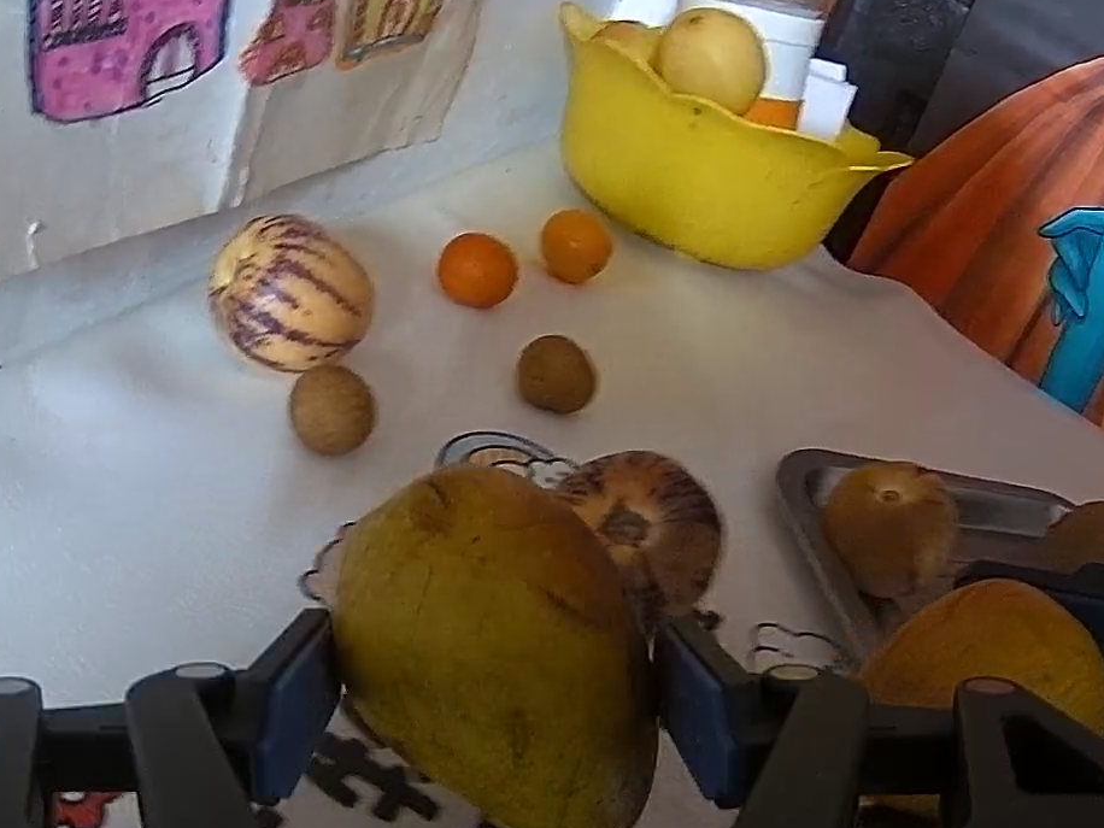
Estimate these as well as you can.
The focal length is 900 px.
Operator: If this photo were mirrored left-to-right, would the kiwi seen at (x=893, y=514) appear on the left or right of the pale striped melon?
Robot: left
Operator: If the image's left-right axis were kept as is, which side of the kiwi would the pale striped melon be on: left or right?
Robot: left
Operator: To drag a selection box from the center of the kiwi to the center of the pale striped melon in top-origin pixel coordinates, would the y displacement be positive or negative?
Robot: negative
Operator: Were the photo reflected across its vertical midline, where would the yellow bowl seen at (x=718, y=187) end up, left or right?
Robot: left
